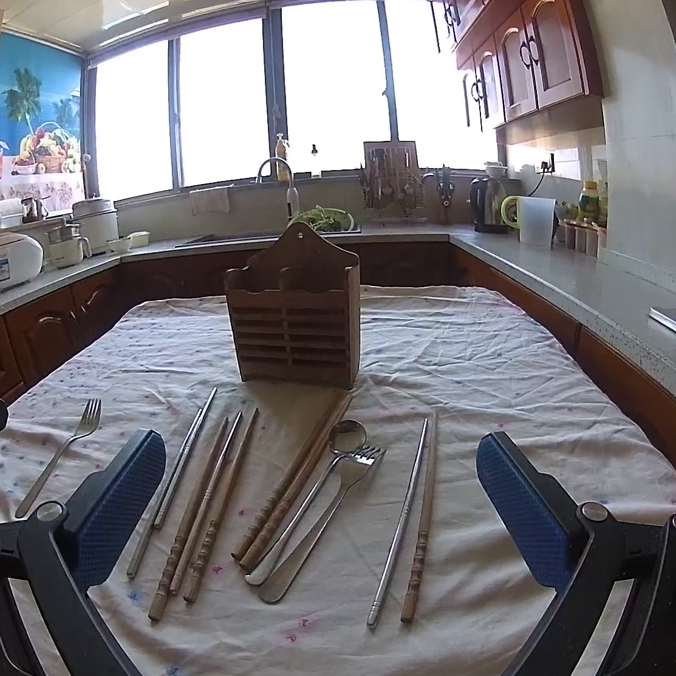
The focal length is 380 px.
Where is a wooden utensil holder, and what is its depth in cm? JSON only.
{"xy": [296, 300], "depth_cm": 40.7}
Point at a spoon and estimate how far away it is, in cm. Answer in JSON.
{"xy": [346, 437], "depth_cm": 32.0}
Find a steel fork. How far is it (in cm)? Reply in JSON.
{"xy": [90, 421], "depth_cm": 36.6}
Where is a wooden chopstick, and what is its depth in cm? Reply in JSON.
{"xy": [194, 580], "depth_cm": 18.7}
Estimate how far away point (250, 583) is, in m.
0.190
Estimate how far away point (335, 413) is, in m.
0.379
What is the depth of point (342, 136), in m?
1.934
